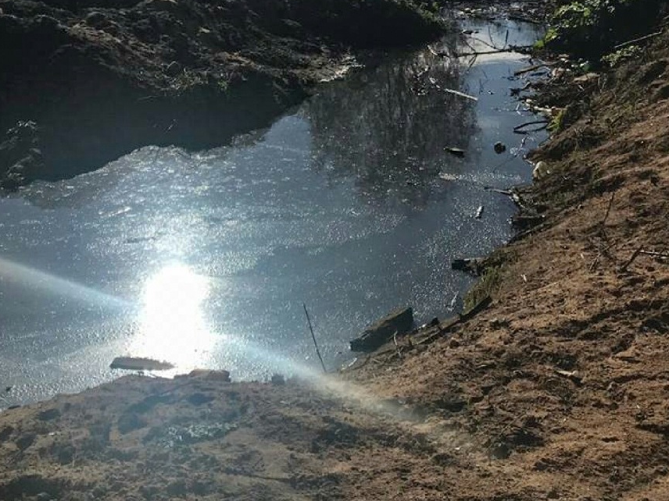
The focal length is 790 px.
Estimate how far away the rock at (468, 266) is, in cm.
741.0
